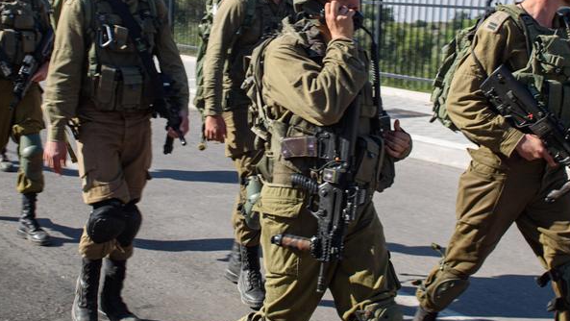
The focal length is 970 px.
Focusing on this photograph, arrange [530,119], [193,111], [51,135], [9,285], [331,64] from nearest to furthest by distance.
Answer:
[331,64]
[530,119]
[51,135]
[9,285]
[193,111]

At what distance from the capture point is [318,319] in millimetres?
5183

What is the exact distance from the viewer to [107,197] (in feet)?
15.7

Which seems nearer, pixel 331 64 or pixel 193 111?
pixel 331 64

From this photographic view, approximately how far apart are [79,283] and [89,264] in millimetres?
122

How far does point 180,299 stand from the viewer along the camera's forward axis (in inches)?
216

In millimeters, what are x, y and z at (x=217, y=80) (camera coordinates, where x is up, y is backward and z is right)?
(449, -5498, -371)

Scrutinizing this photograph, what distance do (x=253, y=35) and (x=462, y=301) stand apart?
6.29ft

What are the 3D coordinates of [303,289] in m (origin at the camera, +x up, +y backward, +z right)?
(-0.46, -3.52, 0.07)

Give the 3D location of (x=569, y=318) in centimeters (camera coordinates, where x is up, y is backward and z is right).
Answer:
(-63, -381, 113)

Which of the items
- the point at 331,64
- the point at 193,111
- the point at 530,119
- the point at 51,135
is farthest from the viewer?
the point at 193,111

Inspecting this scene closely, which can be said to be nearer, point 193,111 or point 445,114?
point 445,114

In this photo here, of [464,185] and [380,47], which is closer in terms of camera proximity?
[464,185]

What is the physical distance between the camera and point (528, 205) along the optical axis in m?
4.11

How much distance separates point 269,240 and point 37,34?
4.31 metres

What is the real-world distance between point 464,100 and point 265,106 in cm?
95

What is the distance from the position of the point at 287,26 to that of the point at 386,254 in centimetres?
90

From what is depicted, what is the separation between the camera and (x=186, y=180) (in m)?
9.05

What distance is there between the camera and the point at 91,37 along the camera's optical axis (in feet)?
16.0

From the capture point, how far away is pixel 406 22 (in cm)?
1526

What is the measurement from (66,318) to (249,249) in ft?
3.27

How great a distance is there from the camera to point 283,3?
5644mm

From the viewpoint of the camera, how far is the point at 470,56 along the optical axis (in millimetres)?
4098
